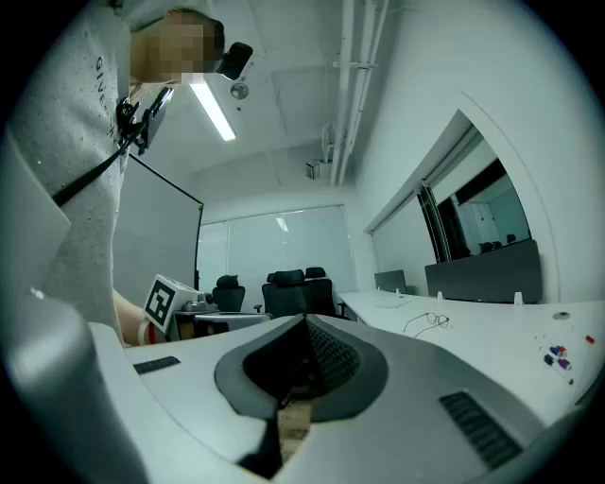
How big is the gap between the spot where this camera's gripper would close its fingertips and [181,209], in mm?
1270

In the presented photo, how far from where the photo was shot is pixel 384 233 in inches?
80.57

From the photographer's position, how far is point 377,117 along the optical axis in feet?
4.287

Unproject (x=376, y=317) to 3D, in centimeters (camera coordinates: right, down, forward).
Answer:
(44.0, 45.2, 77.0)

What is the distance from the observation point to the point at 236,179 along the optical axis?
306.4 cm

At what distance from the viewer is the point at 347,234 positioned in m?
2.578

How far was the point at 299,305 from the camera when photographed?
1.517 m

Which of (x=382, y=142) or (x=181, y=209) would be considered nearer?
(x=181, y=209)

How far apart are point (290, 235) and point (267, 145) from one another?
6.665 ft

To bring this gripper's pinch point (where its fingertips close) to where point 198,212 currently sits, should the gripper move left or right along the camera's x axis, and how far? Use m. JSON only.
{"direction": "left", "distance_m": 0.938}

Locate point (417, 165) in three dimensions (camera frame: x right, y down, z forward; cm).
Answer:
(94.6, -65.6, 93.4)

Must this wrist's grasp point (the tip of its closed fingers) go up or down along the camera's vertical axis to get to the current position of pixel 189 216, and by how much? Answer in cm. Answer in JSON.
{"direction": "up", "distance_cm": 27.1}

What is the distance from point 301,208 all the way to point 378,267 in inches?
71.97

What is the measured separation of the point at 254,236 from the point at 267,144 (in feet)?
6.577

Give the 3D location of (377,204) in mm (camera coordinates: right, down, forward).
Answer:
(1018, -548, 1847)

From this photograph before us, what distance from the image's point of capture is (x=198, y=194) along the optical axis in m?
3.127

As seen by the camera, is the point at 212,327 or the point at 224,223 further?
the point at 224,223

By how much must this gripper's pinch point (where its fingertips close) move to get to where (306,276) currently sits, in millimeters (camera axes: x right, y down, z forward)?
(34, 487, 2200)

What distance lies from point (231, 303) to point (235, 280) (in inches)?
12.77

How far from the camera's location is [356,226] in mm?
2591

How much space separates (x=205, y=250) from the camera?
2768 millimetres

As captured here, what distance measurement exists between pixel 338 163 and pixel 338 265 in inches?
71.40

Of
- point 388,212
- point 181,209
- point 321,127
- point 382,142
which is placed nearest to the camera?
point 181,209

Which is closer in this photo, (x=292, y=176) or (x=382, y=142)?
(x=382, y=142)

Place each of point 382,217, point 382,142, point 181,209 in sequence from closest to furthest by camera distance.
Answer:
point 181,209 < point 382,142 < point 382,217

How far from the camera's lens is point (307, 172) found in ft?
9.358

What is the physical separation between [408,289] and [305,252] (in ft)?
5.591
